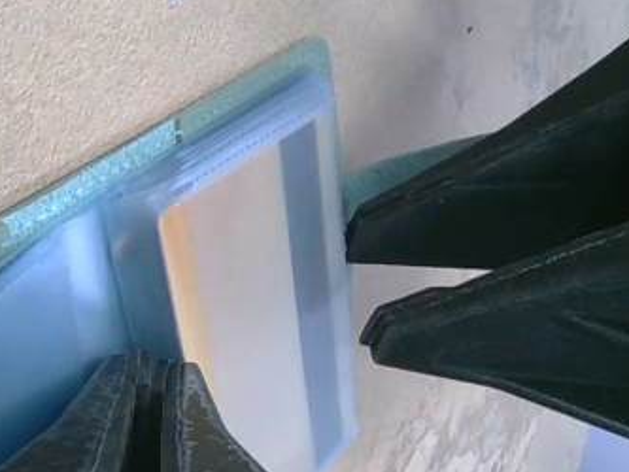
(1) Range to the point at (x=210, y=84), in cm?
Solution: 16.2
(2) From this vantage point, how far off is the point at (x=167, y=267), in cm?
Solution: 14.0
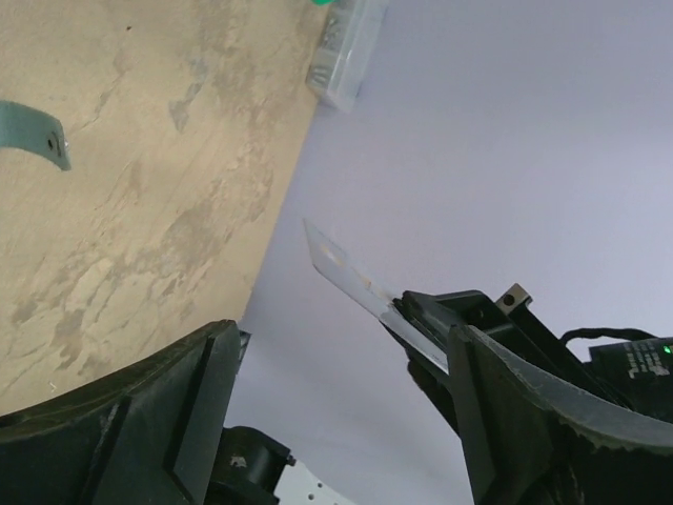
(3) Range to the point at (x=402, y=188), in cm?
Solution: 71.6
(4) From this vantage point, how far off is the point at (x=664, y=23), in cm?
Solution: 64.5
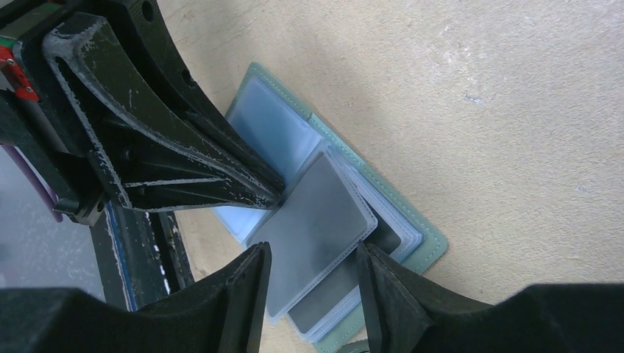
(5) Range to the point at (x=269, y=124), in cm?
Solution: 20.2
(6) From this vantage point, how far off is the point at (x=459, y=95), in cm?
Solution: 14.5
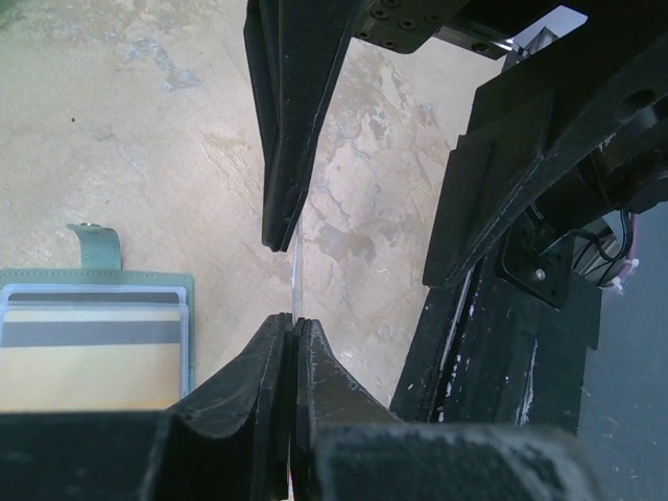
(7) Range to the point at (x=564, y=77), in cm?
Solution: 12.8
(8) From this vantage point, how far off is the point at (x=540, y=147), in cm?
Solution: 13.0
